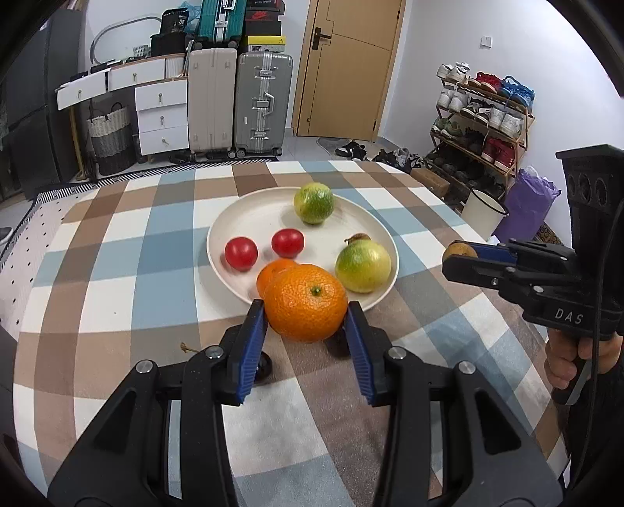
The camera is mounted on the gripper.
### please estimate depth for the mandarin orange near <305, 302>
(in centimetres) Number only.
10.2

### I'd like the distance from the camera to the cream plate near <250, 213>. (in centimetres) Number only.
38.7

### For this image, determine the depth of pixel <184, 165>. (in centimetres) Number only.
183.2

### Distance of pixel <169, 146> from the lens (centimetres)? Number only.
173.6

### please estimate depth for pixel <174, 291>
(in centimetres) Number only.
27.1

### For this image, determine the depth of pixel <223, 389>. (in centimetres) Number only.
6.4

